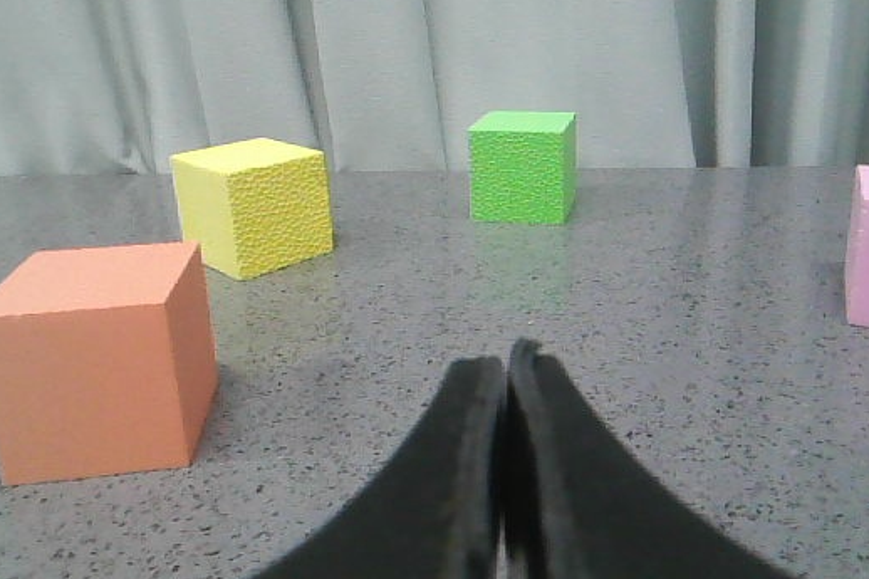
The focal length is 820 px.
Prompt: Check whether the width of the yellow cube near (254, 205) is under 51 millimeters.
Response: No.

Prompt: Taking depth into account, what's the distance between the orange cube near (91, 359) and the yellow cube near (254, 205) (millimeters)? Number only.
Response: 179

Prompt: which is deeper the yellow cube near (254, 205) or the orange cube near (91, 359)
Response: yellow cube

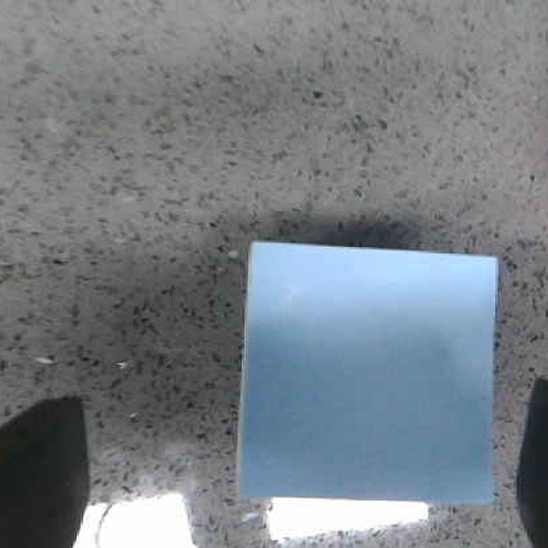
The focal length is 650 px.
Prompt: Check whether the width of the blue block is under 30 millimeters.
Response: No.

Prompt: Taking depth into account, what's the distance between the speckled grey desk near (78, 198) and the blue block near (367, 374) (millimeters)? Number only.
Response: 115

Prompt: which is deeper the speckled grey desk or the blue block
Response: speckled grey desk

